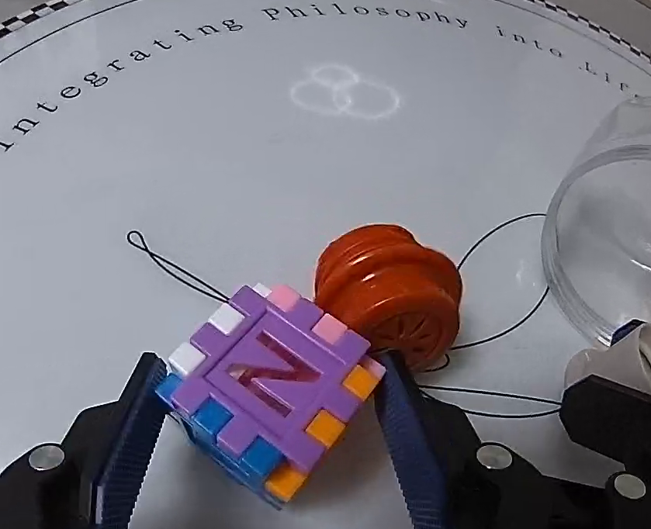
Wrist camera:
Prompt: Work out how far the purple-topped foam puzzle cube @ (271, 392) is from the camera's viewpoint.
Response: 9.8 centimeters

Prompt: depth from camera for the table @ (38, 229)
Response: 16.0 centimeters

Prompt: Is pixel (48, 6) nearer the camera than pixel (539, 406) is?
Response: no

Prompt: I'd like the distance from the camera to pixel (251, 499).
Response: 11.9 centimeters

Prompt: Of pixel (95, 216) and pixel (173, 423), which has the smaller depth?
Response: pixel (173, 423)

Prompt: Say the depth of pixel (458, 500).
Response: 7.2 centimeters

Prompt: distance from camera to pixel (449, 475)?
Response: 7.5 centimeters

